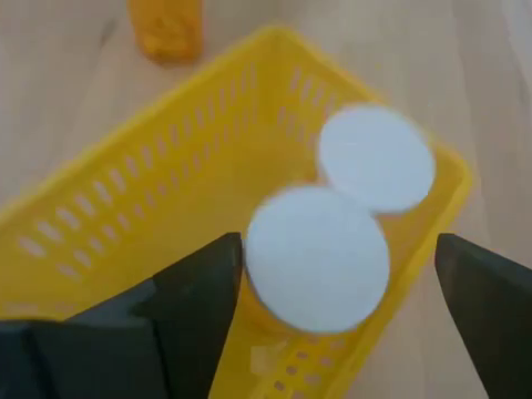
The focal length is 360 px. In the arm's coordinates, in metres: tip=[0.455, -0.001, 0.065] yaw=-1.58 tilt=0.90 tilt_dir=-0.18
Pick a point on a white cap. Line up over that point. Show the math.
White cap: at (317, 256)
Going straight down, the gripper lands at: (339, 262)
Offset right in the image ≈ -0.007 m
Offset up in the image ≈ 0.001 m
Image right, in the arm's axes = (cos(yaw), sin(yaw)) = (cos(-1.58), sin(-1.58)) = (-0.009, -1.000)
Image up, in the arm's axes = (-sin(yaw), cos(yaw)) = (1.000, -0.009)
Move = offset right × image right + offset up × image up = -0.007 × (-0.009, -1.000) + 0.001 × (1.000, -0.009) = (0.001, 0.007) m
Goal = tip + move = (0.455, -0.001) + (0.001, 0.007) = (0.456, 0.006) m
Length of the move = √(0.001² + 0.007²) = 0.007 m
Lined up already (within 0.02 m)? 0.007 < 0.02, so yes
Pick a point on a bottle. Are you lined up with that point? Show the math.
Bottle: at (166, 20)
Going straight down, the gripper lands at: (339, 262)
Offset right in the image ≈ -0.079 m
Offset up in the image ≈ 0.138 m
Image right, in the arm's axes = (cos(yaw), sin(yaw)) = (cos(-1.58), sin(-1.58)) = (-0.009, -1.000)
Image up, in the arm's axes = (-sin(yaw), cos(yaw)) = (1.000, -0.009)
Move = offset right × image right + offset up × image up = -0.079 × (-0.009, -1.000) + 0.138 × (1.000, -0.009) = (0.139, 0.078) m
Goal = tip + move = (0.455, -0.001) + (0.139, 0.078) = (0.594, 0.077) m
Length of the move = √(0.139² + 0.078²) = 0.159 m
Lined up (within 0.02 m)? 0.159 ≥ 0.02, so no
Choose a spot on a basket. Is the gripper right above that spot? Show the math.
Basket: at (166, 187)
Going straight down, the gripper lands at: (339, 262)
Offset right in the image ≈ -0.064 m
Offset up in the image ≈ 0.047 m
Image right, in the arm's axes = (cos(yaw), sin(yaw)) = (cos(-1.58), sin(-1.58)) = (-0.009, -1.000)
Image up, in the arm's axes = (-sin(yaw), cos(yaw)) = (1.000, -0.009)
Move = offset right × image right + offset up × image up = -0.064 × (-0.009, -1.000) + 0.047 × (1.000, -0.009) = (0.048, 0.064) m
Goal = tip + move = (0.455, -0.001) + (0.048, 0.064) = (0.503, 0.063) m
Length of the move = √(0.048² + 0.064²) = 0.080 m
Lined up (within 0.02 m)? 0.080 ≥ 0.02, so no
